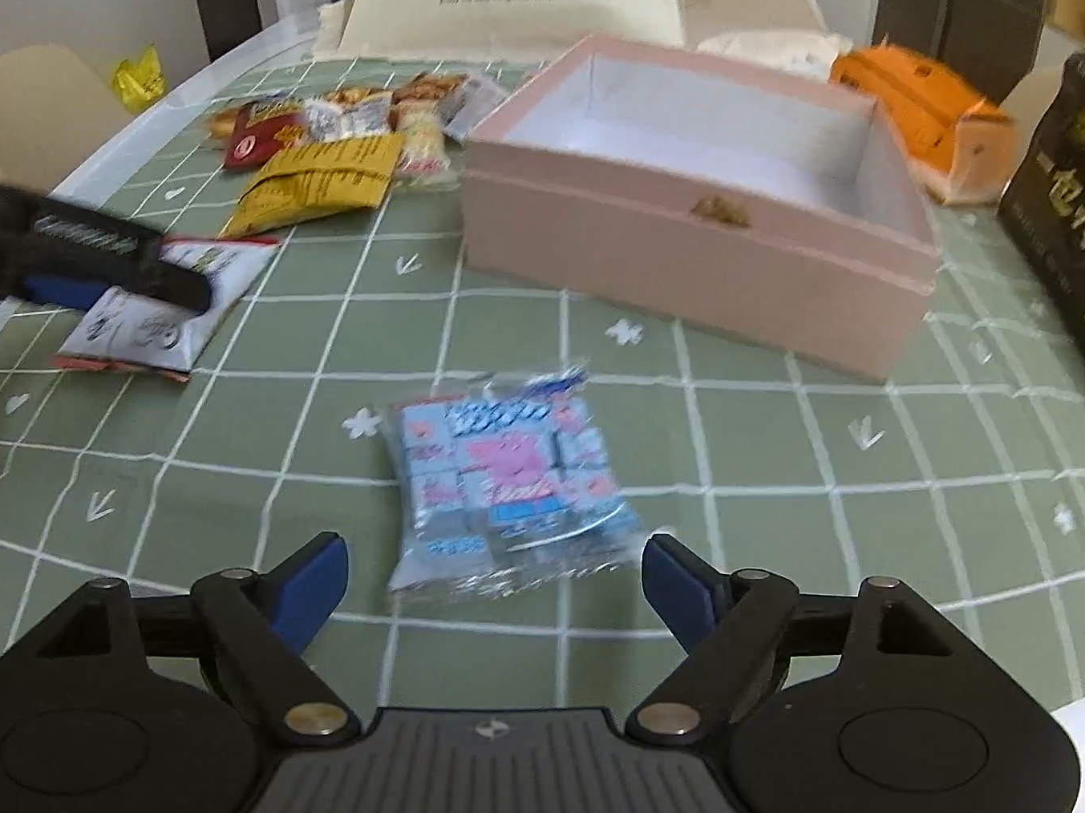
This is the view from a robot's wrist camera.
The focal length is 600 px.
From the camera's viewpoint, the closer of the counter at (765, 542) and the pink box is the counter.
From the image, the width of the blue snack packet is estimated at 6.7 centimetres.
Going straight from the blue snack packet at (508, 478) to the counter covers 8.7 centimetres.
